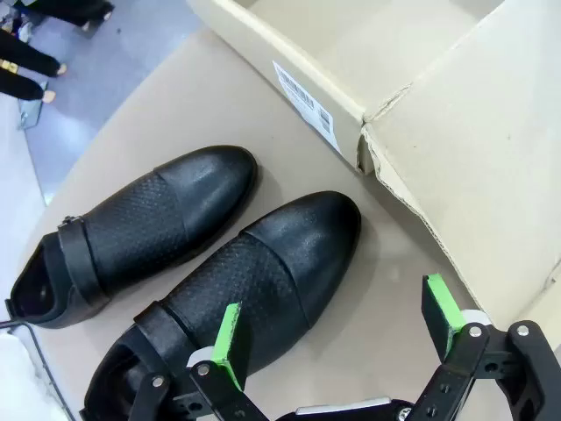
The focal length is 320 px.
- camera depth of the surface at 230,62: 280mm
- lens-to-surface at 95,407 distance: 188mm
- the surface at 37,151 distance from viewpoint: 1696mm
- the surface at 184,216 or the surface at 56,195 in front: the surface at 184,216
